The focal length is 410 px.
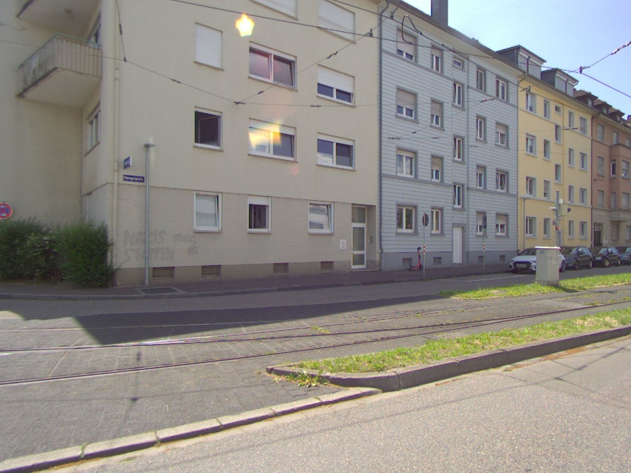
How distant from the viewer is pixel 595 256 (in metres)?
28.7

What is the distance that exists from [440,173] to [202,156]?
14965 mm

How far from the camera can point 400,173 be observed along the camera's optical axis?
870 inches

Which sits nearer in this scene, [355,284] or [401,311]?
[401,311]

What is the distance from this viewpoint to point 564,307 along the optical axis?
9.74 metres

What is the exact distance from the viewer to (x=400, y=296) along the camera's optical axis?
1090 centimetres

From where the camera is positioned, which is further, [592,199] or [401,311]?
[592,199]

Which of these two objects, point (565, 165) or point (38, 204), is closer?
point (38, 204)

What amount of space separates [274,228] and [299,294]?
581 centimetres

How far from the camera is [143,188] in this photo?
1376 cm

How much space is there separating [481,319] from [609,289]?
816 centimetres

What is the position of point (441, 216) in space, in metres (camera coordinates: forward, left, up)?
(24.56, -7.54, 1.13)

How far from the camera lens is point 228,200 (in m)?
15.9

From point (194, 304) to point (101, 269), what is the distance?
515cm

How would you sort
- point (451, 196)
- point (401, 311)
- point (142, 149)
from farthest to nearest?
point (451, 196) → point (142, 149) → point (401, 311)

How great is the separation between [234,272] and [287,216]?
3.36m

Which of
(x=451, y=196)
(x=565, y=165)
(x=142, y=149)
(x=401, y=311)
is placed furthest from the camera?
(x=565, y=165)

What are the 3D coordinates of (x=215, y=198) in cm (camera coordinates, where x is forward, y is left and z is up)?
(1598, 390, 144)

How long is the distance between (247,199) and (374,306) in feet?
28.6

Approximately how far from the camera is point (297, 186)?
17927 mm

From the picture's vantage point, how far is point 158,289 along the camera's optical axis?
12.3 metres

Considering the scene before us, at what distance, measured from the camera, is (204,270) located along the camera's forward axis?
15.5 m

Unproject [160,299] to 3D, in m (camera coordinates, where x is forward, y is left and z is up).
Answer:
(10.59, 4.01, -1.57)
